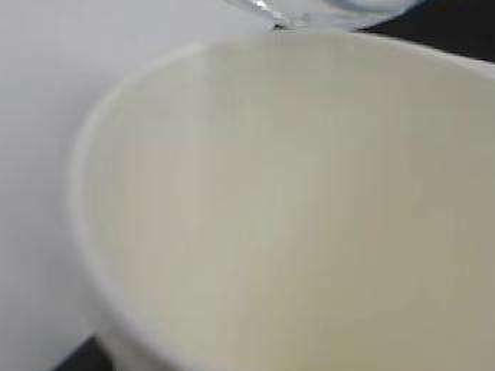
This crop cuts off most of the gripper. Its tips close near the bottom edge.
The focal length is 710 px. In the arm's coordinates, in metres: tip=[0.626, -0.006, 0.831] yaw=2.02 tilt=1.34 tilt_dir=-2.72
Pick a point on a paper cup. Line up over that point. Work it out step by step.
Paper cup: pixel (351, 282)
Spot straight below the gripper: below the picture
Error right in the picture ≈ 0.007 m
Error up in the picture ≈ 0.021 m
Picture right, in the arm's axes = (cos(yaw), sin(yaw)) = (cos(2.02), sin(2.02)) = (-0.434, 0.901)
Picture up, in the arm's axes = (-sin(yaw), cos(yaw)) = (-0.901, -0.434)
Move = error right × picture right + error up × picture up = 0.007 × (-0.434, 0.901) + 0.021 × (-0.901, -0.434) = (-0.022, -0.003) m
Goal = tip + move = (0.626, -0.006) + (-0.022, -0.003) = (0.604, -0.009) m
Length of the move = √((-0.022)² + (-0.003)²) = 0.022 m
Lined up already (within 0.02 m)? 0.022 ≥ 0.02, so no
